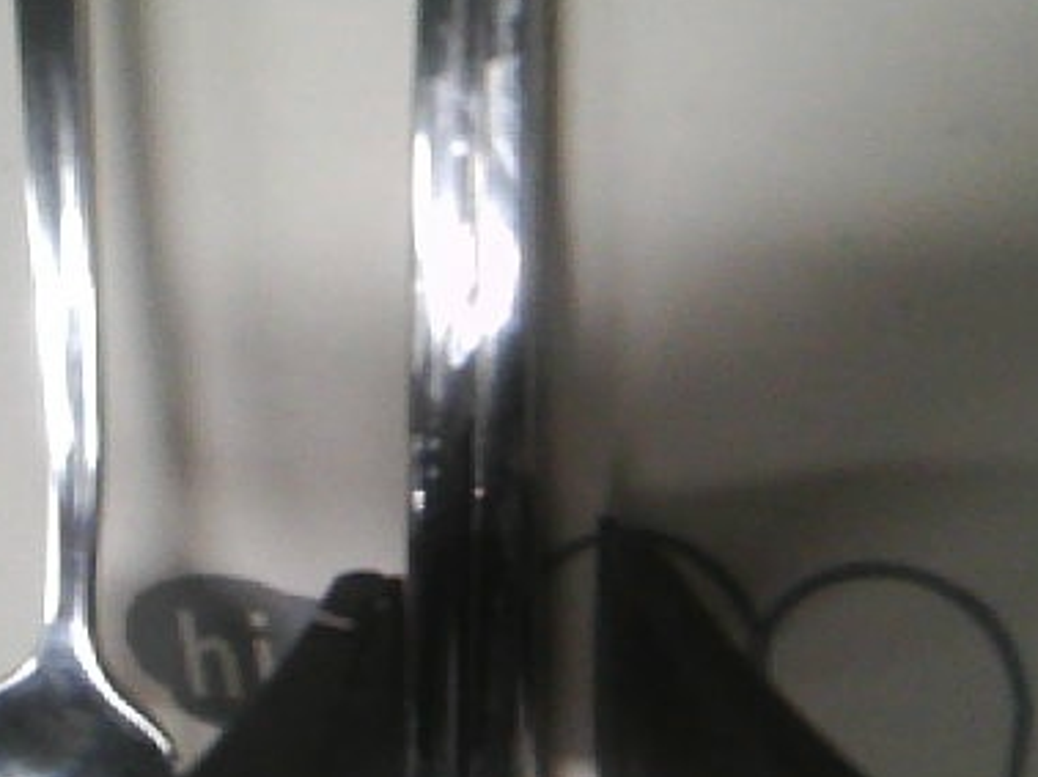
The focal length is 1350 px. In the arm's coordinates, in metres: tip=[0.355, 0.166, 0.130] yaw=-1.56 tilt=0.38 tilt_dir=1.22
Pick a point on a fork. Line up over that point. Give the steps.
Fork: pixel (72, 764)
Spot straight below the gripper: (550, 626)
Offset right in the picture ≈ -0.045 m
Offset up in the picture ≈ -0.016 m
Picture right, in the arm's axes = (cos(yaw), sin(yaw)) = (cos(-1.56), sin(-1.56)) = (0.011, -1.000)
Picture up, in the arm's axes = (-sin(yaw), cos(yaw)) = (1.000, 0.011)
Move = offset right × picture right + offset up × picture up = -0.045 × (0.011, -1.000) + (-0.016) × (1.000, 0.011) = (-0.016, 0.045) m
Goal = tip + move = (0.355, 0.166) + (-0.016, 0.045) = (0.339, 0.211) m
Distance to move = √((-0.016)² + 0.045²) = 0.048 m
Lined up before moving (within 0.02 m)? 0.048 ≥ 0.02, so no
